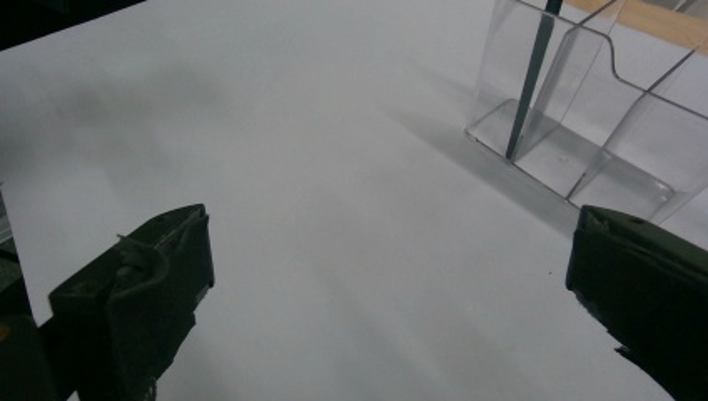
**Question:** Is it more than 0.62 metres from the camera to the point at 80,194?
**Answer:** No.

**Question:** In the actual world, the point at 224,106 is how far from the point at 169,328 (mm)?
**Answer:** About 269 millimetres.

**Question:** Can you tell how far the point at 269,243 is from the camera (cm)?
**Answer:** About 22.7 centimetres.

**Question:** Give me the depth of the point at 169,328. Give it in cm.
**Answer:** About 6.7 centimetres.

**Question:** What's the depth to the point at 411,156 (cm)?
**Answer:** About 26.0 centimetres.

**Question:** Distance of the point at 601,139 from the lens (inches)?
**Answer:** About 7.5 inches.

